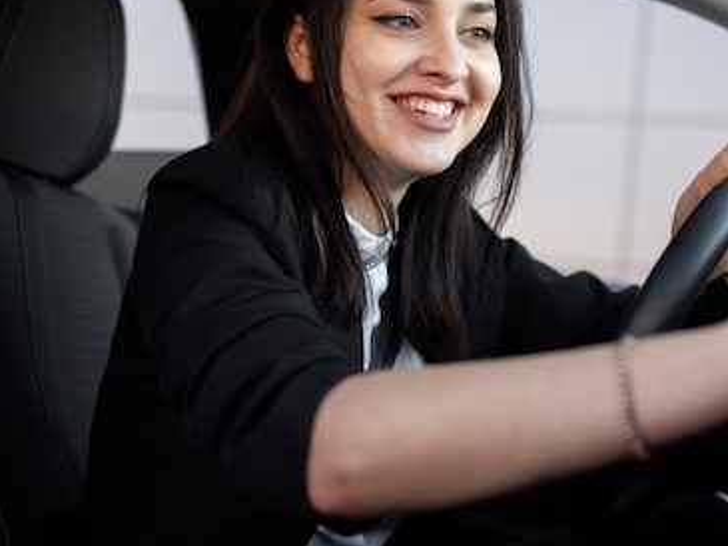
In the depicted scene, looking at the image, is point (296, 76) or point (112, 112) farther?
point (112, 112)

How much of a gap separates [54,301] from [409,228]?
0.49 metres

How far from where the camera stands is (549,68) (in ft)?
9.37

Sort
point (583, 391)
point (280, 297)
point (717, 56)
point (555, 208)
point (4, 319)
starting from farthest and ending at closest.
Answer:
point (555, 208) → point (717, 56) → point (4, 319) → point (280, 297) → point (583, 391)

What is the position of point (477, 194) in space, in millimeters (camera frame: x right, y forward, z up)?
(139, 1464, 97)

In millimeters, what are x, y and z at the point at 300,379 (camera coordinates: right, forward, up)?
(-38, 735, -65)

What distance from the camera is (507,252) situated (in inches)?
59.4

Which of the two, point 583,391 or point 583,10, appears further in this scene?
point 583,10

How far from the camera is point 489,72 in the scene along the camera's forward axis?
124 cm

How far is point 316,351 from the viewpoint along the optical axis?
0.77 m

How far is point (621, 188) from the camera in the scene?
11.1 feet

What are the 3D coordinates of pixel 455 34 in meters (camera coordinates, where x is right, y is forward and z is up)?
(0.09, 1.23, 0.25)

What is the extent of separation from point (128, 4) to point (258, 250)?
1996 millimetres

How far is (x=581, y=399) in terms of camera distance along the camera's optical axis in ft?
2.10

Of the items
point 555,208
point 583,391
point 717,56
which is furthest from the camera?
point 555,208

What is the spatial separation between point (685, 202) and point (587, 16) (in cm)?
96

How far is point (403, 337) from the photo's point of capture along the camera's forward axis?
52.4 inches

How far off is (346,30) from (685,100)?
2098 millimetres

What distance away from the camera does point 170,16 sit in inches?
107

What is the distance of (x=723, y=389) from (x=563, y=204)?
2838 millimetres

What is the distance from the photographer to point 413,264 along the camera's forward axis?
1359 millimetres

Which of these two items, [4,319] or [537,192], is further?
[537,192]

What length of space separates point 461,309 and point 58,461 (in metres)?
0.50
